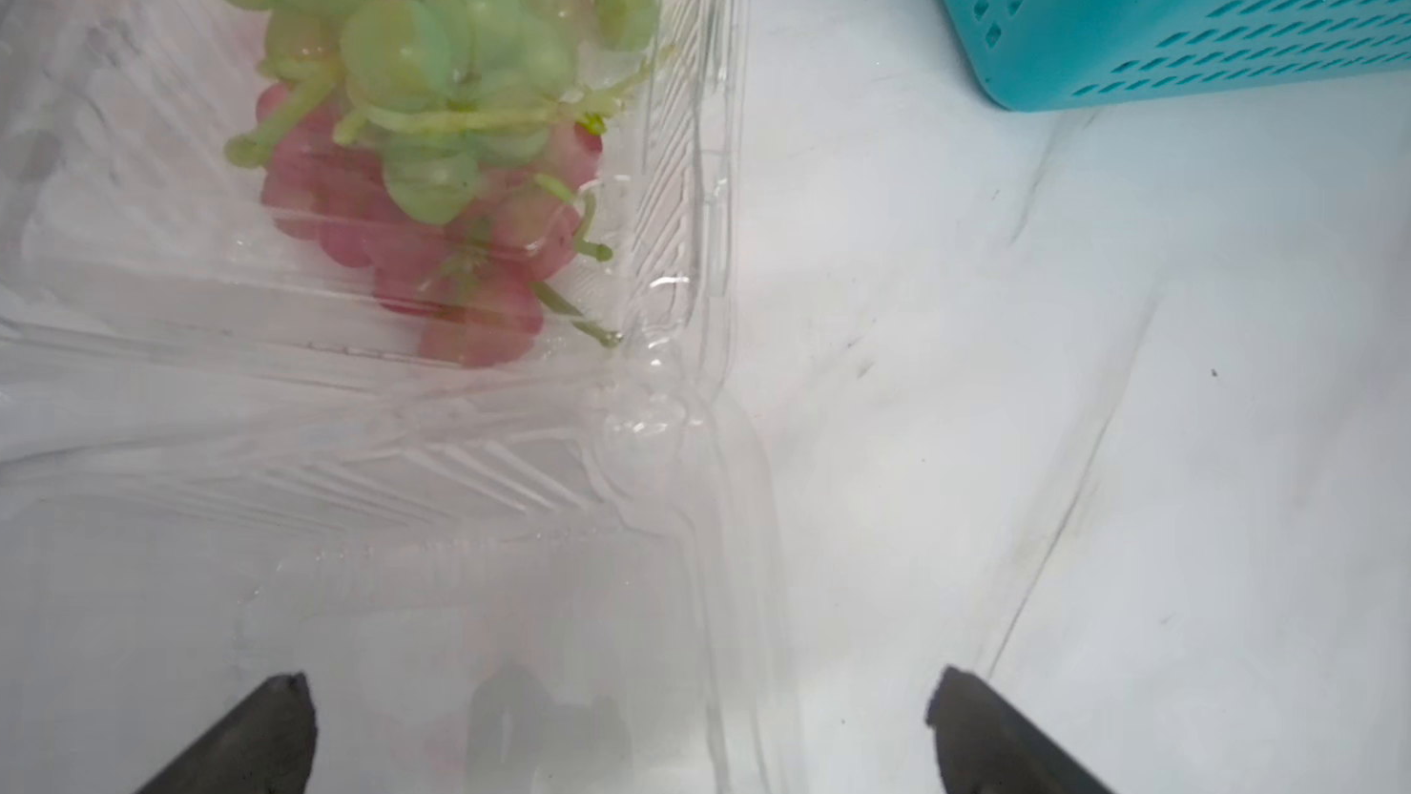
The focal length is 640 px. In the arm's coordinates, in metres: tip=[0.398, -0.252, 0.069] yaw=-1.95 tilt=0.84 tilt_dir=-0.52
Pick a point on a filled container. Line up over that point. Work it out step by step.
Filled container: pixel (67, 90)
Where the gripper would land: (588, 676)
Gap right in the picture ≈ -0.144 m
Gap up in the picture ≈ 0.137 m
Picture right, in the arm's axes = (cos(yaw), sin(yaw)) = (cos(-1.95), sin(-1.95)) = (-0.370, -0.929)
Picture up, in the arm's axes = (-sin(yaw), cos(yaw)) = (0.929, -0.370)
Move = gap right * picture right + gap up * picture up = -0.144 * (-0.370, -0.929) + 0.137 * (0.929, -0.370) = (0.181, 0.083) m
Goal = tip + move = (0.398, -0.252) + (0.181, 0.083) = (0.579, -0.169) m
Length of the move = sqrt(0.181^2 + 0.083^2) = 0.199 m
Lined up before moving (within 0.02 m)? 0.199 >= 0.02, so no
